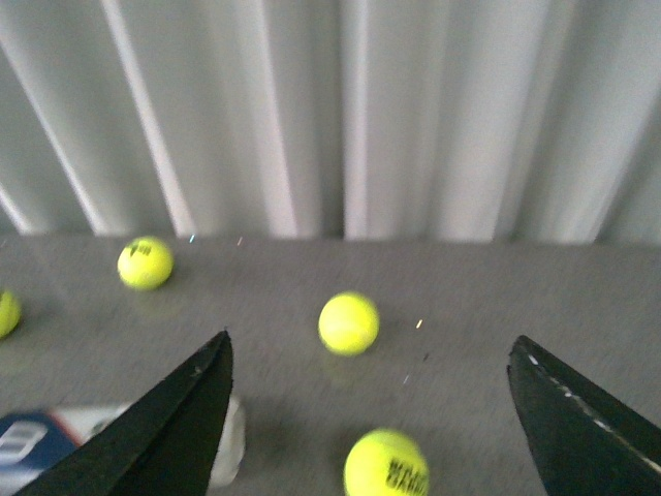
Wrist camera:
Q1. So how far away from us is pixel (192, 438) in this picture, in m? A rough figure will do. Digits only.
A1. 0.08

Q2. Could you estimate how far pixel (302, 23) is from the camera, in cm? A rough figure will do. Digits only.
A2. 48

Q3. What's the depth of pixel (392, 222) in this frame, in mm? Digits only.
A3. 647

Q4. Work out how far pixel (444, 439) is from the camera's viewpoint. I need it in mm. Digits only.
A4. 394

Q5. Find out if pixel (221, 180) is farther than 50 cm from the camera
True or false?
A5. true

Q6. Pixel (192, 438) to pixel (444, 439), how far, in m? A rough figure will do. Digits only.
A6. 0.37

